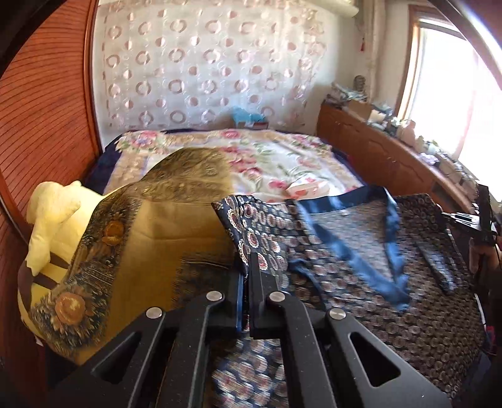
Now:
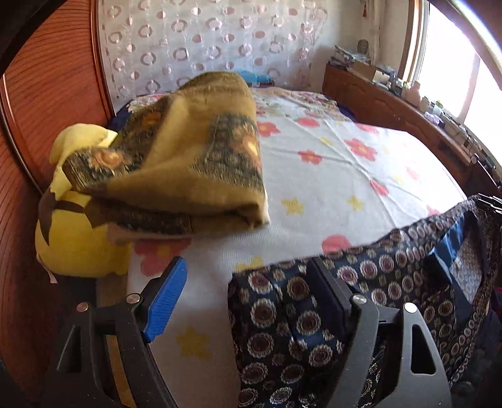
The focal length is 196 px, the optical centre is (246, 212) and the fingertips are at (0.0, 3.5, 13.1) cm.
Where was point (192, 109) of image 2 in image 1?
[158, 231]
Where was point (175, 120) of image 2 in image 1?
[138, 250]
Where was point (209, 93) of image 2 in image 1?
[181, 197]
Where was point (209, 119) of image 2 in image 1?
[174, 262]
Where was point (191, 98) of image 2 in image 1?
[158, 207]
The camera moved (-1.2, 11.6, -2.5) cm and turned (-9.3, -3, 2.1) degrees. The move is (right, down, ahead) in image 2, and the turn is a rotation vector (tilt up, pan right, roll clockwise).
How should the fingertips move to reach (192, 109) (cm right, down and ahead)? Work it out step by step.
Match in image 1: (158, 231)
Lens distortion: too large to triangulate
Depth by eye ≈ 20.5 cm
Right of the camera ≈ -6.5 cm
Down from the camera ≈ -12.3 cm
From the fingertips = (right, down, depth) - fingertips = (-6.5, -12.3, 20.5) - (0.0, 3.5, 13.1) = (-6.5, -15.8, 7.4) cm
Between the fingers? no
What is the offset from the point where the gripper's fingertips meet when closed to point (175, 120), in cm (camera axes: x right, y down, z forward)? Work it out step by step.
Match in image 1: (138, 250)
Lens distortion: too large to triangulate
Depth by eye ≈ 18.4 cm
Right of the camera ≈ -7.6 cm
Down from the camera ≈ -9.9 cm
From the fingertips = (right, down, depth) - fingertips = (-7.6, -9.9, 18.4) - (0.0, 3.5, 13.1) = (-7.6, -13.4, 5.3) cm
Between the fingers? no
